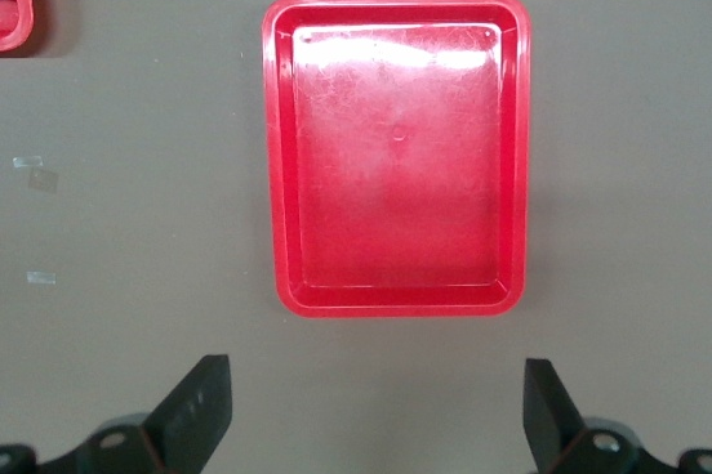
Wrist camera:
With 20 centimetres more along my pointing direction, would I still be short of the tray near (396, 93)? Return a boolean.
true
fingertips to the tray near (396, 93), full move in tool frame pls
0.6 centimetres to the left, 11.8 centimetres up, 38.3 centimetres forward
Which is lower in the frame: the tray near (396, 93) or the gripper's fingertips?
the gripper's fingertips
